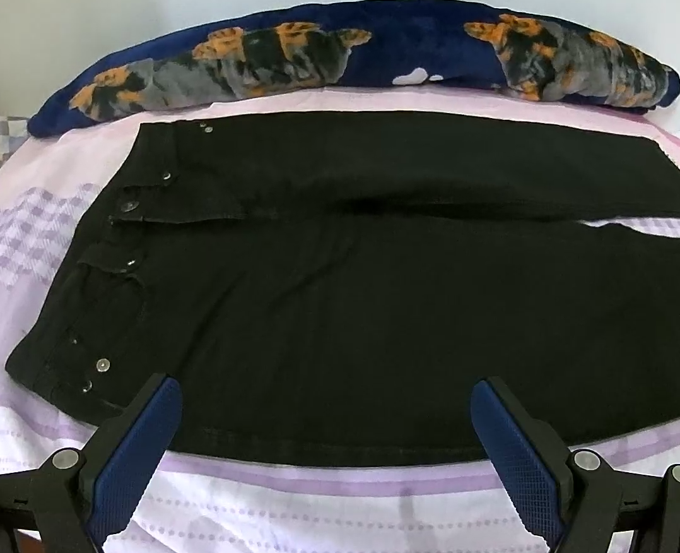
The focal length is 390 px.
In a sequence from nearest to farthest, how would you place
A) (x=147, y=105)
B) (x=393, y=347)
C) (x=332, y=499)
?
(x=332, y=499) < (x=393, y=347) < (x=147, y=105)

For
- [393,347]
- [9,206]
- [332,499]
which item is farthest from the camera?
[9,206]

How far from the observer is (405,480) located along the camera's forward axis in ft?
0.59

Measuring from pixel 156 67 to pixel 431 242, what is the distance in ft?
1.48

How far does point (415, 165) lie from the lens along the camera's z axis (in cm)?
33.0

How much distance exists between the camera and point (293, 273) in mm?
266

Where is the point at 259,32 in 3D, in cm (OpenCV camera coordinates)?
(-10.5, -32.7, 44.2)

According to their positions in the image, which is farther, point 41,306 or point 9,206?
point 9,206

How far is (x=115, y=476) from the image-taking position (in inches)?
2.58

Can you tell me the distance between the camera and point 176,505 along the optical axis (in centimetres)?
16.8

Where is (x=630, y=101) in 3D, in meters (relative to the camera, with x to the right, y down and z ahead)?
(0.504, -0.294, 0.481)

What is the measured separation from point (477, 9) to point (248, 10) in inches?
14.38

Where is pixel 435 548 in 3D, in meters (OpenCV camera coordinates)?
(0.048, 0.133, 0.153)

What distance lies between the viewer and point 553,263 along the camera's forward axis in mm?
266

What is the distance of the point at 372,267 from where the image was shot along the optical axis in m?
0.27

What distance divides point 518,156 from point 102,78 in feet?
1.88

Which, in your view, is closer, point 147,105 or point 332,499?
point 332,499

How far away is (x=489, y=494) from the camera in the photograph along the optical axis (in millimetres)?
170

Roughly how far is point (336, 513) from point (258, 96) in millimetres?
495

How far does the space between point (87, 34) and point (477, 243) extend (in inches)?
29.70

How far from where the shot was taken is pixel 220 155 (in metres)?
0.36
